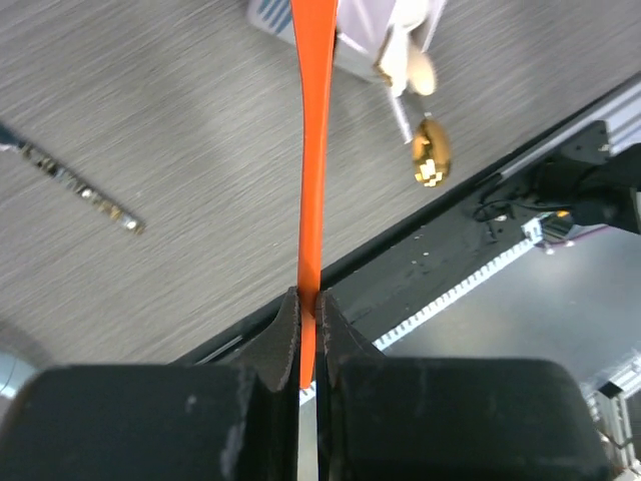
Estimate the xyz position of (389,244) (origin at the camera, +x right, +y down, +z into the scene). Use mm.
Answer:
(82, 2, 478)

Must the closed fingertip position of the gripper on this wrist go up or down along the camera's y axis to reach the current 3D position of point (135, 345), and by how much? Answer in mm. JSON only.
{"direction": "down", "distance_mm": 92}

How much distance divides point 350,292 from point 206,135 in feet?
0.792

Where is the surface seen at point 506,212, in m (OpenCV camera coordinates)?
(0.238, -0.038, 0.503)

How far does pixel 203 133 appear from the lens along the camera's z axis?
36.9cm

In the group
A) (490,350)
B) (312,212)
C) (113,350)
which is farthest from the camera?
(490,350)

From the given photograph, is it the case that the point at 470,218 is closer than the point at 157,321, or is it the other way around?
the point at 157,321

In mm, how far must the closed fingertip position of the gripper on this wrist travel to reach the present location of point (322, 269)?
309

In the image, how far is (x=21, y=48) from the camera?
30.6cm

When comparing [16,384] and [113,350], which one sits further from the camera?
[113,350]

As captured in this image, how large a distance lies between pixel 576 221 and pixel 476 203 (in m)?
0.110

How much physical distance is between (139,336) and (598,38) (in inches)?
24.90

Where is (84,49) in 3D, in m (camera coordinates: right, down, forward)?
(-0.194, -0.158, 0.319)

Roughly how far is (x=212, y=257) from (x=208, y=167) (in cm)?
9.4

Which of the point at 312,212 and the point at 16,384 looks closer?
the point at 312,212

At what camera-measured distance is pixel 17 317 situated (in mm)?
373

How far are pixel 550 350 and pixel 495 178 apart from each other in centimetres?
33.1

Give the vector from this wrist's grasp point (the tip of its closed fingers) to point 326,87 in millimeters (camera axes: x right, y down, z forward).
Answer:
(5, -63, -37)

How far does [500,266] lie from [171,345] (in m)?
0.432

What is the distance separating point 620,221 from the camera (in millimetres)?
395

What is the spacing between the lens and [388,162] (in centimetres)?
43.9

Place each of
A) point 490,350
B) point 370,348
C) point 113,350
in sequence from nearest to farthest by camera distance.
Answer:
point 370,348 < point 113,350 < point 490,350

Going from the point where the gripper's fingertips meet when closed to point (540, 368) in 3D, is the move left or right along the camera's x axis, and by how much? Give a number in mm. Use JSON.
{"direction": "right", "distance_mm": 22}

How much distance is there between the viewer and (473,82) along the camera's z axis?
43.7 cm

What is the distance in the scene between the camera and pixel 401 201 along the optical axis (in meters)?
0.460

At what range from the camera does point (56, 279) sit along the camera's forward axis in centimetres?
37.2

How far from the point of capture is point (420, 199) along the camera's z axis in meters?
0.468
